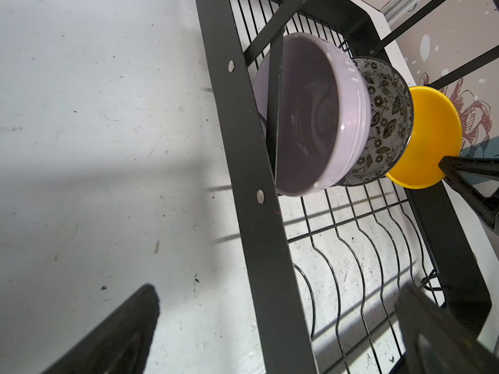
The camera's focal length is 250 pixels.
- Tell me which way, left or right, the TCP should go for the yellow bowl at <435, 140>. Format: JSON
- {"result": "right"}
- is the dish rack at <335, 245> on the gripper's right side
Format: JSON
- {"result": true}
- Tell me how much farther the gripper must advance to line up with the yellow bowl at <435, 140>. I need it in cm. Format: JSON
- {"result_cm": 21.3}
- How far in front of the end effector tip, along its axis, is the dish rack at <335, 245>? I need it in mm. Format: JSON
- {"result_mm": 127}
